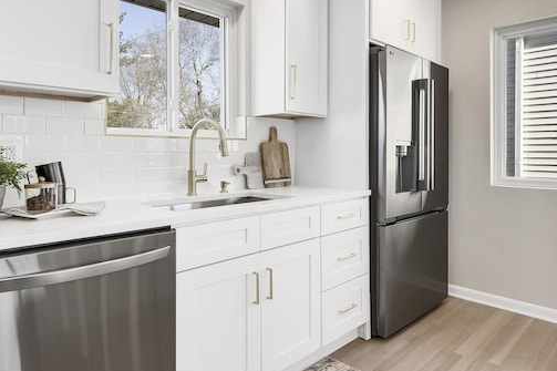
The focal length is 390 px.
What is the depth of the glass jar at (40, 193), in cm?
143.1
